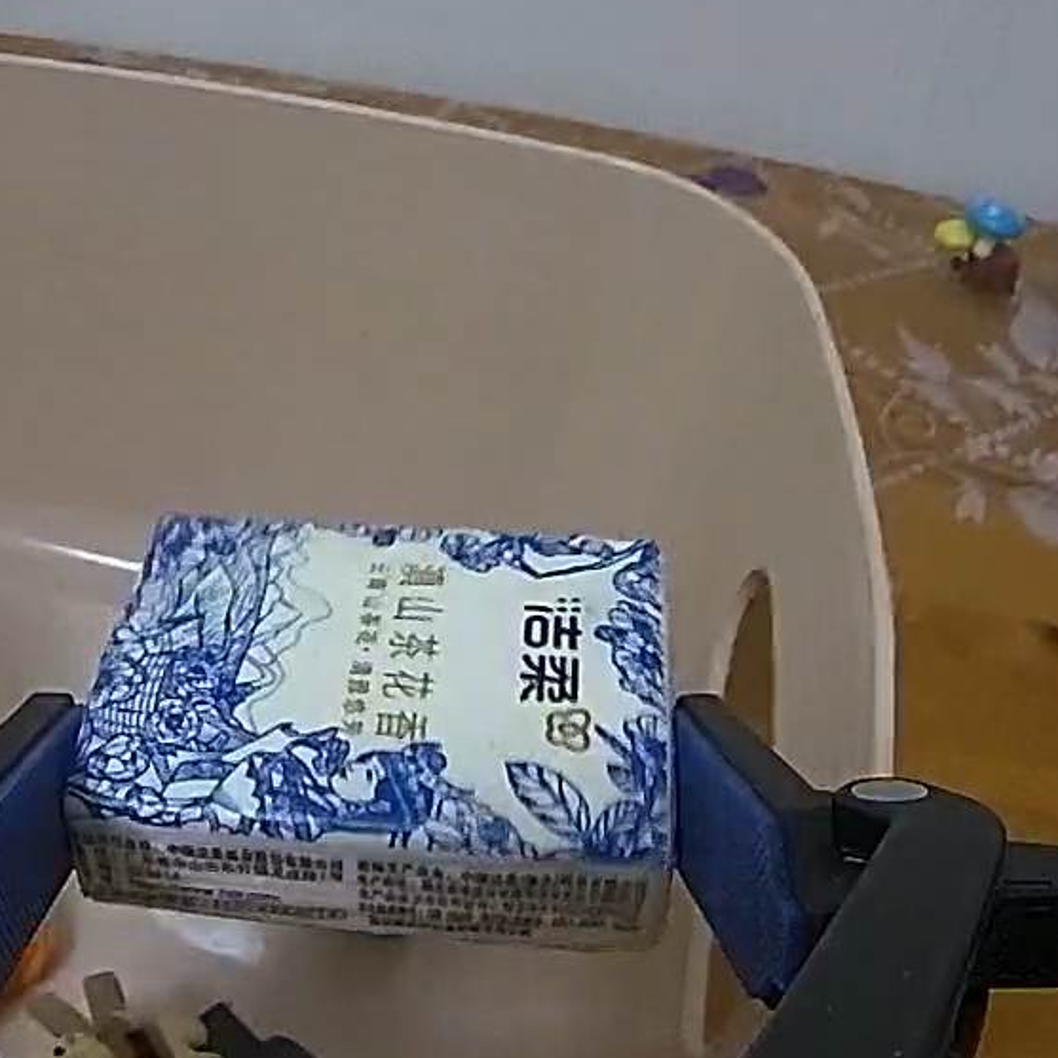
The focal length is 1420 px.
Tell me whether the blue-and-white patterned tissue pack @ (380, 701) is left or right of the tub @ (86, 226) in the image.
1. left
2. right
Answer: 2
Is the blue-and-white patterned tissue pack @ (380, 701) too wide to fit between gripper fingers that open to 0.04 m?
1. Yes
2. No
Answer: 1
Depth relative to the camera, the tub @ (86, 226) vs the blue-and-white patterned tissue pack @ (380, 701): closer or farther?
1. farther
2. closer
Answer: 1
Tell me if the blue-and-white patterned tissue pack @ (380, 701) is up or down from the tub @ (86, 226) in this photo.
1. up
2. down
Answer: 2
